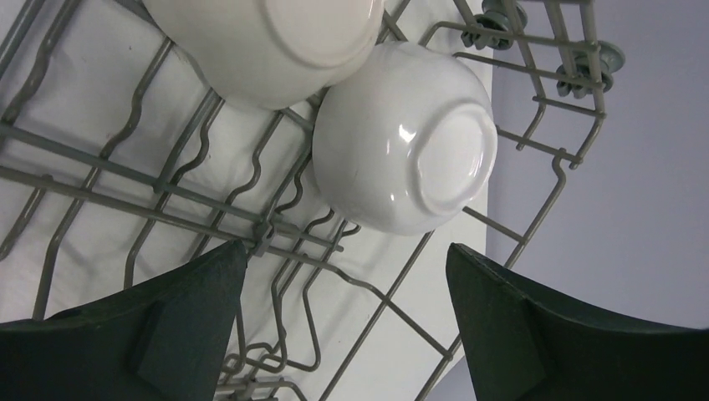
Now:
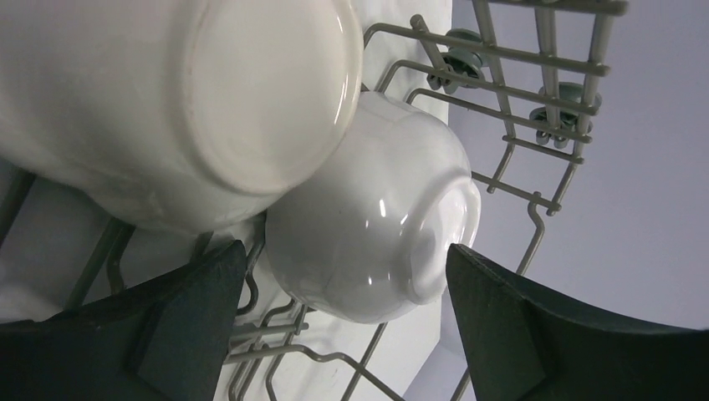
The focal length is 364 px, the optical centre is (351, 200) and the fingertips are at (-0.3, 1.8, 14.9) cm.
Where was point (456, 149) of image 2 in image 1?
[471, 84]
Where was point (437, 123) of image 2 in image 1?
[461, 63]
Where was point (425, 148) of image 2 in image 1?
[442, 78]
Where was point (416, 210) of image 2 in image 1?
[426, 128]
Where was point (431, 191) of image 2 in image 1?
[441, 112]
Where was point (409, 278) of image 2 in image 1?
[422, 191]
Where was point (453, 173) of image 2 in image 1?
[466, 100]
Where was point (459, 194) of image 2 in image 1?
[472, 120]
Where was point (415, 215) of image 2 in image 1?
[425, 131]
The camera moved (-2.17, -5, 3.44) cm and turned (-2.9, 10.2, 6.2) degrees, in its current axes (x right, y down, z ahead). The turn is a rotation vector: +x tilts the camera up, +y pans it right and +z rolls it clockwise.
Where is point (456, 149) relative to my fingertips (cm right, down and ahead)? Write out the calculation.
In image 1: (471, 84)
Lens distortion: small
Without the rotation = (471, 84) rotated by (2.9, -10.2, -6.2) degrees = (390, 60)
Disparity in y = 60 - 149 = -89 px
Pixels from centre = 60 - 200 = -140 px
Depth = (focal length * move down - pixels from centre * move ahead) / disparity = (364 * (-5) - (-140) * 3.44) / (-89) = (-1820 - (-481.6)) / (-89) = -1338.4 / (-89) = 15.0 cm
Right of the camera = (x - centre x) * depth / focal length = (456 - 351) * 15.0 / 364 = 4.3 cm
Down from the camera = (y - centre y) * depth / focal length = (149 - 200) * 15.0 / 364 = -2.1 cm
Offset = (right, down, depth) - fingertips = (4.3, -2.1, 15.0) - (-0.3, 1.8, 14.9) = (4.6, -3.9, 0.1) cm
Between the fingers? no
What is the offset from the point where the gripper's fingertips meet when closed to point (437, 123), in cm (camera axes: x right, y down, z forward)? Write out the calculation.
In image 1: (461, 63)
Lens distortion: small
Without the rotation = (461, 63) rotated by (2.9, -10.2, -6.2) degrees = (379, 39)
Disparity in y = 39 - 123 = -84 px
Pixels from centre = 39 - 200 = -161 px
Depth = (focal length * move down - pixels from centre * move ahead) / disparity = (364 * (-5) - (-161) * 3.44) / (-84) = (-1820 - (-553.84)) / (-84) = -1266.16 / (-84) = 15.1 cm
Right of the camera = (x - centre x) * depth / focal length = (437 - 351) * 15.1 / 364 = 3.6 cm
Down from the camera = (y - centre y) * depth / focal length = (123 - 200) * 15.1 / 364 = -3.2 cm
Offset = (right, down, depth) - fingertips = (3.6, -3.2, 15.1) - (-0.3, 1.8, 14.9) = (3.9, -5.0, 0.2) cm
Between the fingers? no
